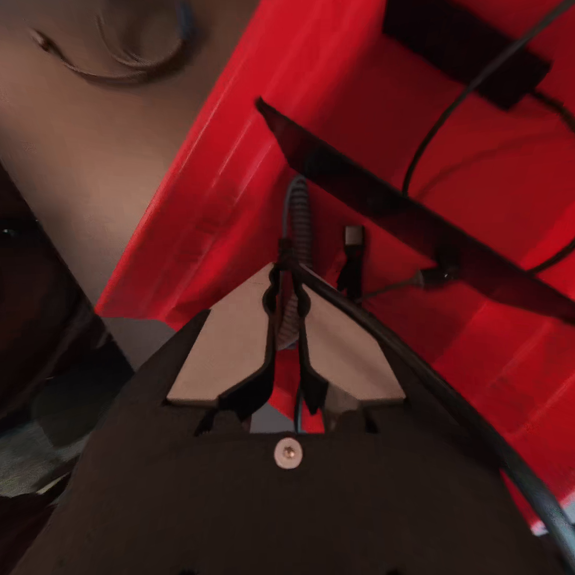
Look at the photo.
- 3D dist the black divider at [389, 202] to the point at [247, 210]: 10 centimetres.
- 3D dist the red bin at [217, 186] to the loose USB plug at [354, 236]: 11 centimetres.
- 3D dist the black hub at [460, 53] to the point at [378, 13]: 6 centimetres.
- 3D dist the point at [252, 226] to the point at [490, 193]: 18 centimetres.
